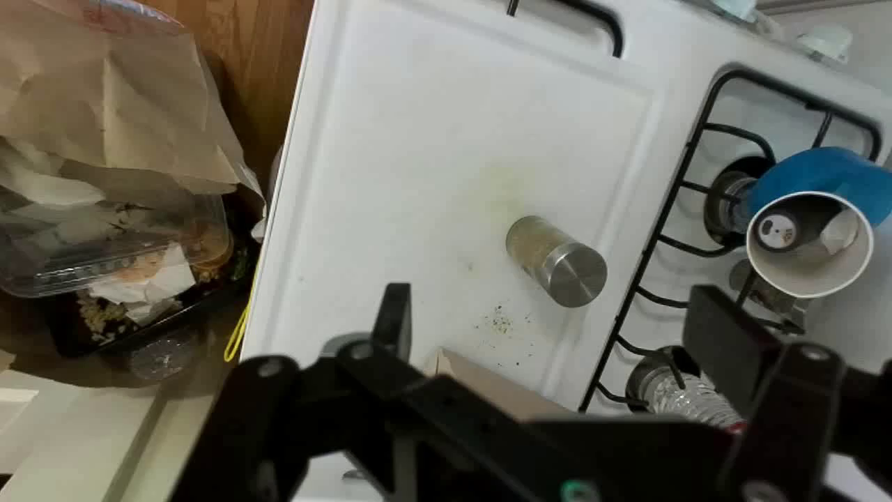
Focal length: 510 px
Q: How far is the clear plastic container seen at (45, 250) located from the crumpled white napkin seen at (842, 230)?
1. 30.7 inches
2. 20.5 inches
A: 1
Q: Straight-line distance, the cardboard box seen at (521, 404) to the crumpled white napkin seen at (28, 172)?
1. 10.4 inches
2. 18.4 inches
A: 2
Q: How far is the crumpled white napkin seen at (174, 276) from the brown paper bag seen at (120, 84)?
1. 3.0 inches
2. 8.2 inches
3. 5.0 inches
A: 2
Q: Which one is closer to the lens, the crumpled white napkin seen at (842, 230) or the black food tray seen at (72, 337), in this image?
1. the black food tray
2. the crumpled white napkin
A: 2
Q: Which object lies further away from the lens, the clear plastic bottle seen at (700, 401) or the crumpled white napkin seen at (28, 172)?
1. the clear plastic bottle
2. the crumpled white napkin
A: 1
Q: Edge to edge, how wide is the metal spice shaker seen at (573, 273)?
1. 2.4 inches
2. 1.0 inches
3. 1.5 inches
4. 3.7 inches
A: 3
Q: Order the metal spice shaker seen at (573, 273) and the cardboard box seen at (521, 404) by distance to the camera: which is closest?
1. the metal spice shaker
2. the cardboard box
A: 1
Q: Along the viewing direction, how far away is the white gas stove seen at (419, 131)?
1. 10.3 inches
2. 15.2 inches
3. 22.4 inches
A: 2
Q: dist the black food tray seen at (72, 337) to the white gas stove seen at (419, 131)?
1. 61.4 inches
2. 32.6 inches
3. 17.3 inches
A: 3
